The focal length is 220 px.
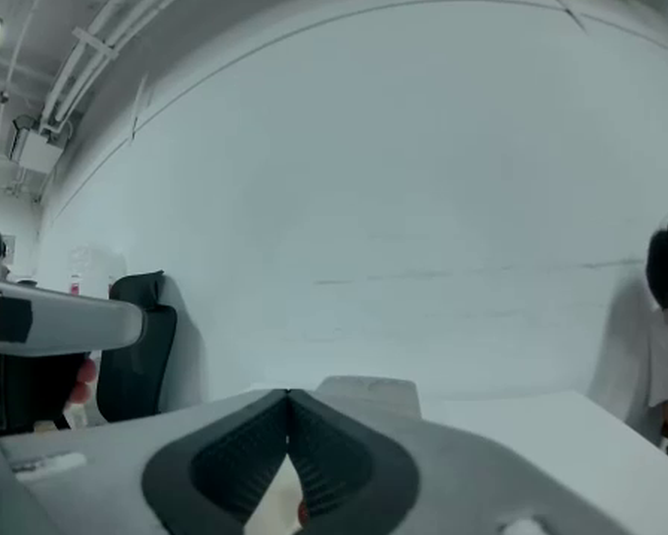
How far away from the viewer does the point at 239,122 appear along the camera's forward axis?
0.752 meters

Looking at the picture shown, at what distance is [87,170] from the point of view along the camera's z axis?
120.8 cm

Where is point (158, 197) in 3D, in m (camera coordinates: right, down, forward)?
(-0.816, -0.348, 0.845)

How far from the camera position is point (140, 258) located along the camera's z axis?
0.850 meters

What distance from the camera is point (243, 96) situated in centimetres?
76.1

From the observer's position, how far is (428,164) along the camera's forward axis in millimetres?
580

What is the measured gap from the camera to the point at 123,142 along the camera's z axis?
40.69 inches

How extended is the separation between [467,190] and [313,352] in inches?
23.65

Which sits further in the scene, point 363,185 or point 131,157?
point 131,157

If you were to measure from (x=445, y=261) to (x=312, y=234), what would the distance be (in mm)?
359

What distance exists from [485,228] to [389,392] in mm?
451

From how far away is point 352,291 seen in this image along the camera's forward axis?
60.4 cm

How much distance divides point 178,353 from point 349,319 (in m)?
0.719

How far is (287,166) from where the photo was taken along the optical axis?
681 mm

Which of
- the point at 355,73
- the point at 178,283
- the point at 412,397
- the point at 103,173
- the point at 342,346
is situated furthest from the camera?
the point at 103,173

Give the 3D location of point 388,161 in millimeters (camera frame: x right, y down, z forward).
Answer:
(158, -293, 607)

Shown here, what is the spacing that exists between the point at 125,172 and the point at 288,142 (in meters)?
1.169

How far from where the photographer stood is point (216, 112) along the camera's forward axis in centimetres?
79.2

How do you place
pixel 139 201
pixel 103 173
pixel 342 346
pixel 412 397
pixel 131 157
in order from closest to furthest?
pixel 412 397
pixel 342 346
pixel 139 201
pixel 131 157
pixel 103 173

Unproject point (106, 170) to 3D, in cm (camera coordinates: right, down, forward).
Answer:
(-163.3, -75.7, 107.4)

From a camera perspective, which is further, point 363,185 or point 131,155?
point 131,155

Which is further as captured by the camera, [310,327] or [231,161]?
[231,161]

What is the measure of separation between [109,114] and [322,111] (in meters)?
2.301
